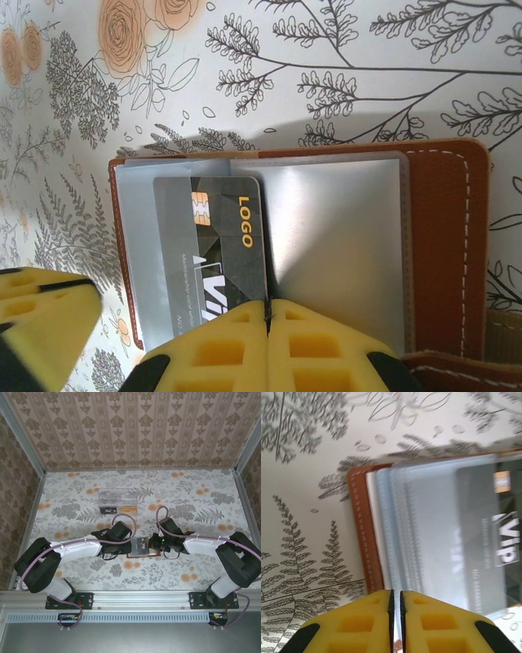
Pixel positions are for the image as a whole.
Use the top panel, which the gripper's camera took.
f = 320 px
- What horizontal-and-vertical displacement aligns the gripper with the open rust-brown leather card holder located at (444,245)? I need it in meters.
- 0.041 m to the right and 0.030 m up should do it.
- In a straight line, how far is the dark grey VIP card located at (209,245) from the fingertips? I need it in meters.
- The dark grey VIP card located at (209,245) is 0.030 m away.
